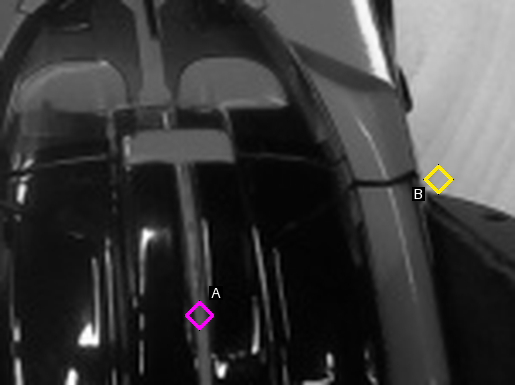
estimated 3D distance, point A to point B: 61 mm
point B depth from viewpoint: 126 mm
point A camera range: 77 mm
